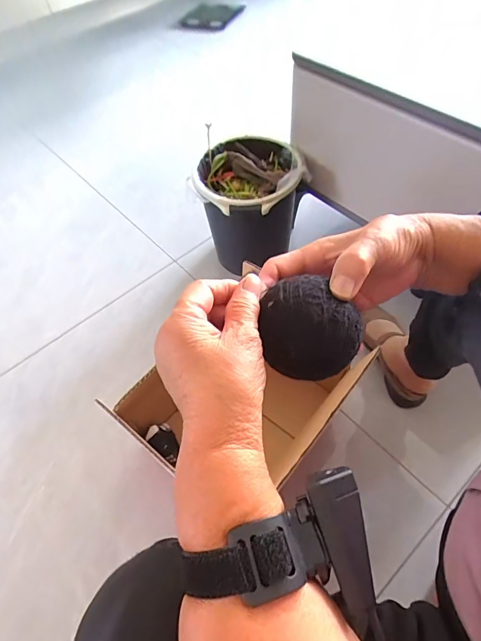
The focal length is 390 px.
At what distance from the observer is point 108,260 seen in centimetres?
110.2

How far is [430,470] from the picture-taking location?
77.9cm

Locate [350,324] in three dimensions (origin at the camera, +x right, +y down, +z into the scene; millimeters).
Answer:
(74, 2, 267)

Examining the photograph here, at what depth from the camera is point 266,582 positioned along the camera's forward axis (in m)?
0.195

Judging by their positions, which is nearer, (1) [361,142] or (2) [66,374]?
(1) [361,142]

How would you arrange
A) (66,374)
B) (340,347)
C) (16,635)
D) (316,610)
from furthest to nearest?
(66,374) > (16,635) > (340,347) > (316,610)

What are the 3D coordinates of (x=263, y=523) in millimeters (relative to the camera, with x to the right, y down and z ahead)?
(12, 108, 208)

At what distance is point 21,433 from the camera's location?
79.6 cm

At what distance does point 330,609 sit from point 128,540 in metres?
0.522

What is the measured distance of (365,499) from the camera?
2.285ft

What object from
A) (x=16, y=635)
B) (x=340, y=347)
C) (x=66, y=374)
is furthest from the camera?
(x=66, y=374)

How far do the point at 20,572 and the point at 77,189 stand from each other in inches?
39.71

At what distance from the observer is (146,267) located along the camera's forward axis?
3.506ft

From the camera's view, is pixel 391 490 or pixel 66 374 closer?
pixel 391 490

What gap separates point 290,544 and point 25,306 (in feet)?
3.230

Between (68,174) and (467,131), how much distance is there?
1146 mm

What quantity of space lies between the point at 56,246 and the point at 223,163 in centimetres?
55.7

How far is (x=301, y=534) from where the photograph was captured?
22.2cm

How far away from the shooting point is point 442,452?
77.2 centimetres

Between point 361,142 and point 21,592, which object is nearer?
point 21,592

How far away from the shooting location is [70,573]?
25.05 inches

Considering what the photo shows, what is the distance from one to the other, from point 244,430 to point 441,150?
654mm

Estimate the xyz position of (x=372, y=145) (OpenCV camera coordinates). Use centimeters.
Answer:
(25.9, -34.3, 77.1)
